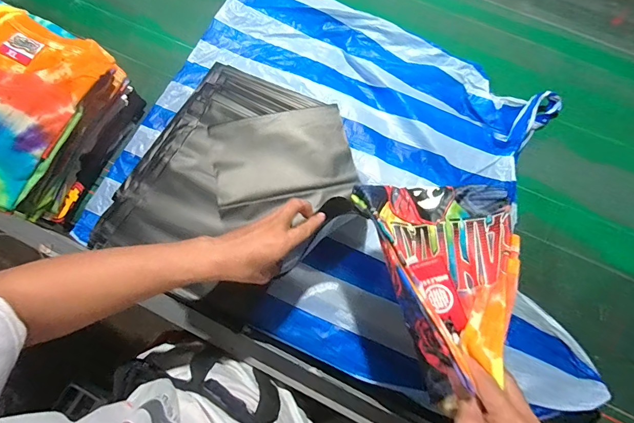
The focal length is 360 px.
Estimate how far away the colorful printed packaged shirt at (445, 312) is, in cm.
45.2
